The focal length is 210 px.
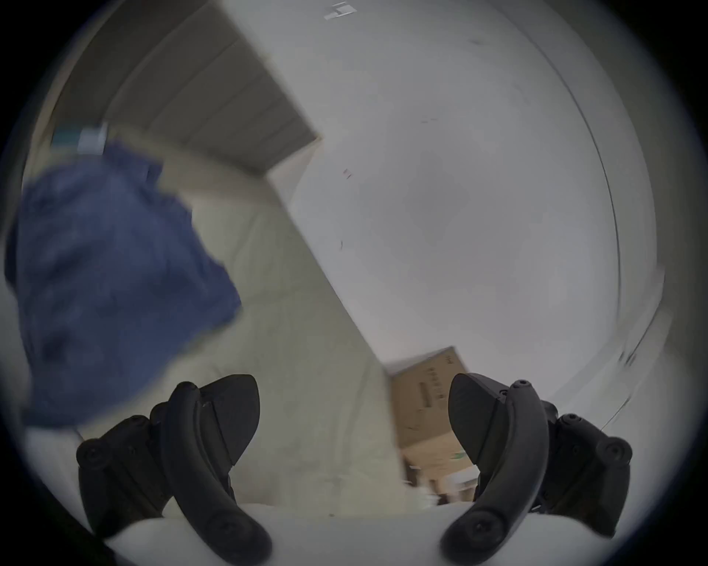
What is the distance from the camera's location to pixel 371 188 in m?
1.054

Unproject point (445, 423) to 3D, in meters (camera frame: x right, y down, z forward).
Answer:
(0.440, 0.671, 0.806)

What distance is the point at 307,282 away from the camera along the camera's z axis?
923 millimetres

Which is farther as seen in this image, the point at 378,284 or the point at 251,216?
the point at 378,284

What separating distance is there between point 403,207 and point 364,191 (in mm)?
225

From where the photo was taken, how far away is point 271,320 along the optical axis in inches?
21.84

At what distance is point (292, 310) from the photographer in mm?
688

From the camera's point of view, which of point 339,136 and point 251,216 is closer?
point 251,216

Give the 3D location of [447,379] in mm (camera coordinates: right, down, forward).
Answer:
(541, 553, 1060)

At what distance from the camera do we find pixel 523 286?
43.98 inches

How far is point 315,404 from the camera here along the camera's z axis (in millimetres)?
520

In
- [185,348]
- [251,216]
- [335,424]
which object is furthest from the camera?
[251,216]

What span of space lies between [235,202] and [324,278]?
2.109 ft

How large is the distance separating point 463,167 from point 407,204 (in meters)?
0.414

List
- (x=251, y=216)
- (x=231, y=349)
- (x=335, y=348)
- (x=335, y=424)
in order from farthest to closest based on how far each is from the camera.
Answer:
(x=335, y=348)
(x=251, y=216)
(x=335, y=424)
(x=231, y=349)

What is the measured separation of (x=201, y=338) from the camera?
322 mm

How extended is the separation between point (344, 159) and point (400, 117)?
413 millimetres

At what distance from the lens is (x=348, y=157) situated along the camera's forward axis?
1.010m

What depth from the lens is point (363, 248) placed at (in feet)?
3.762

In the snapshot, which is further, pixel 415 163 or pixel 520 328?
pixel 520 328

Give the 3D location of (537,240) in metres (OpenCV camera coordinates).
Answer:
(1.213, -0.290, 1.029)

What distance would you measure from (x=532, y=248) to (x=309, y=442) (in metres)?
1.561

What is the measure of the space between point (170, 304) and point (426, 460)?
4.108ft
